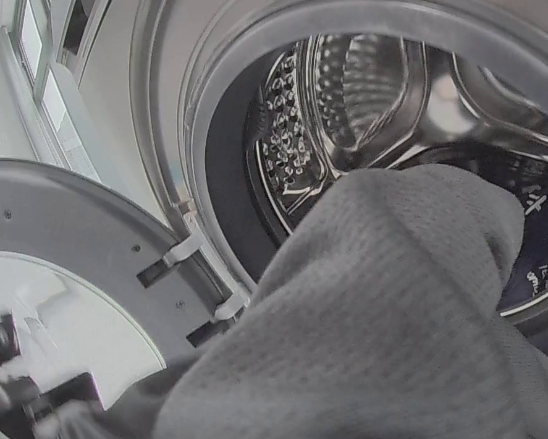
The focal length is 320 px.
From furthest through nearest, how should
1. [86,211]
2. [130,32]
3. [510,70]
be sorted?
[86,211] > [130,32] > [510,70]

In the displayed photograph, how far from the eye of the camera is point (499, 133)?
0.34m

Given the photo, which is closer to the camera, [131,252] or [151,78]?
[151,78]

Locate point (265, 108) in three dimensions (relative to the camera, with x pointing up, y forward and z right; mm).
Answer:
(93, 267, -10)

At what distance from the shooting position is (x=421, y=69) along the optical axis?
351 mm

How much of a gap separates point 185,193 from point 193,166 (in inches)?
2.53

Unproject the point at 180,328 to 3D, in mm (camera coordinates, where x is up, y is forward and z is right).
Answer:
(-109, 333, -94)

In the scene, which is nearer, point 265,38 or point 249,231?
point 265,38

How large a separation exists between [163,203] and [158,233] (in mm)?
39

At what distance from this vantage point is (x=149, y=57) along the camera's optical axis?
23.2 cm

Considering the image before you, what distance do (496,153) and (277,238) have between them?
12.37 inches

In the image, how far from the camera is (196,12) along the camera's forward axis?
0.18 metres

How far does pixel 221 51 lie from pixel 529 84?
0.16m

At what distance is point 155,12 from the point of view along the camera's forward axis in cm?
19.8

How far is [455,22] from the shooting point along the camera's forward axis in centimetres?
8.8

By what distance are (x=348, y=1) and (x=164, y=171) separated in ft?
0.84

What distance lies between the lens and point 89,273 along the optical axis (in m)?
0.31

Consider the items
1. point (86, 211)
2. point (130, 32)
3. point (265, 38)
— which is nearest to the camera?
point (265, 38)

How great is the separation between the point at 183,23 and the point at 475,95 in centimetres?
34.0

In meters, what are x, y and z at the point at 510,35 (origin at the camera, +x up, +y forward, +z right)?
(0.062, 0.079, 0.082)

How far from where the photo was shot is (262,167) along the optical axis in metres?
0.33

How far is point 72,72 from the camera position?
0.35 meters

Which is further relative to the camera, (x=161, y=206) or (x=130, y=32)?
(x=161, y=206)
